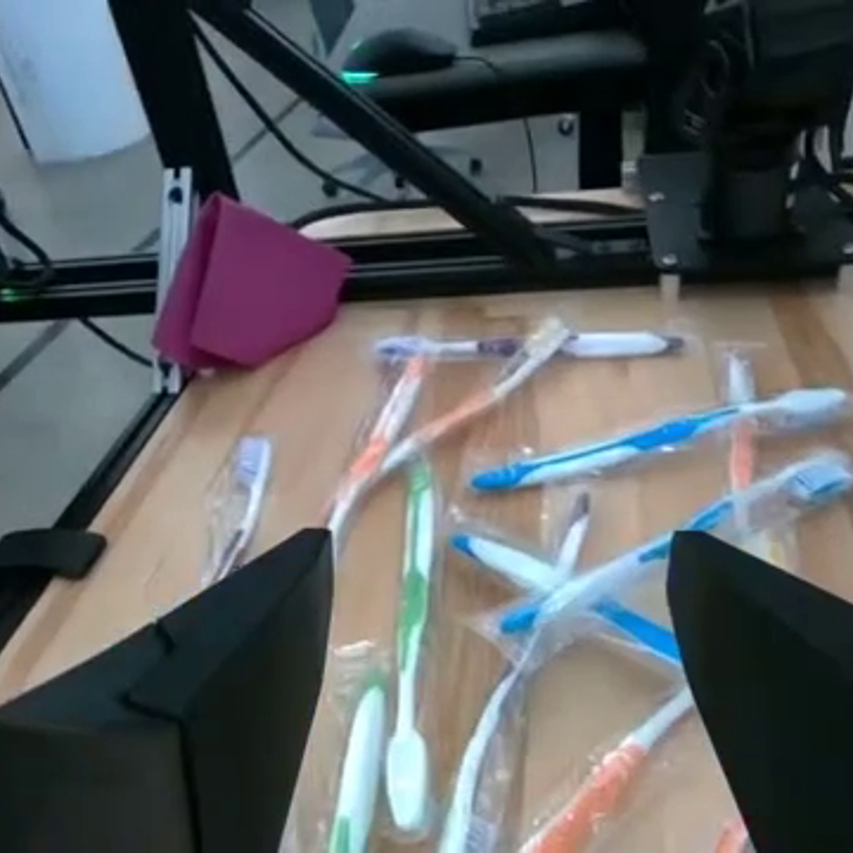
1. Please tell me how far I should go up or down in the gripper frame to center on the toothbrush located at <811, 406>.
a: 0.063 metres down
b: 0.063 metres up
a
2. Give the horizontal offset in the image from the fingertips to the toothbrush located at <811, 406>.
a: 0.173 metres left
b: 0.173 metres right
b
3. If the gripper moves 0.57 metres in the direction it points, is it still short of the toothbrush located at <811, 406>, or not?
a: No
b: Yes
a
